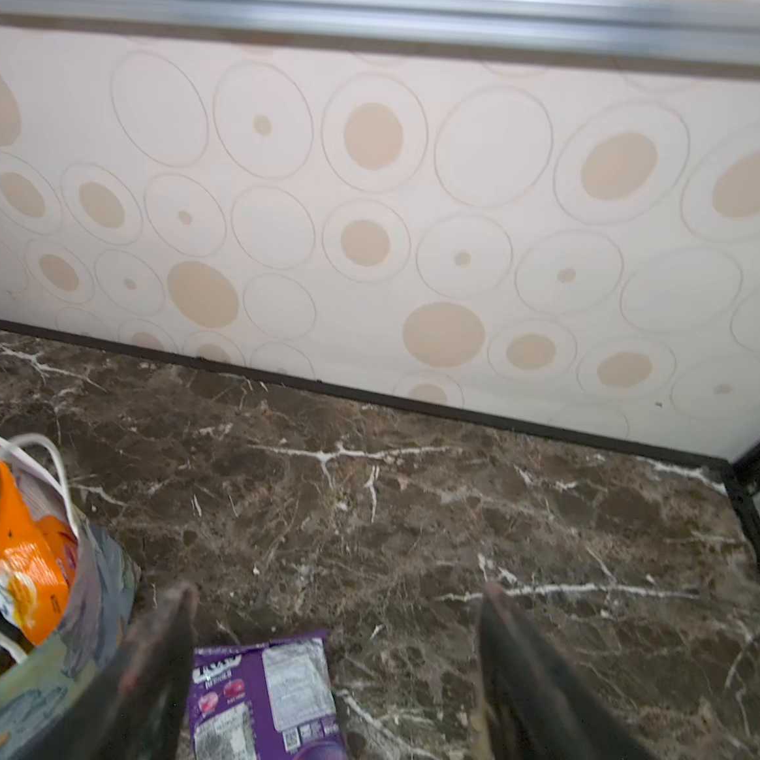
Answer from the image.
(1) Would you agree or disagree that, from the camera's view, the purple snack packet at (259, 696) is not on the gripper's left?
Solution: disagree
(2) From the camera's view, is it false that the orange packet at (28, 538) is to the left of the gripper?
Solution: no
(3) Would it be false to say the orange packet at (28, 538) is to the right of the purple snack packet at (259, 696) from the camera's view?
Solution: yes
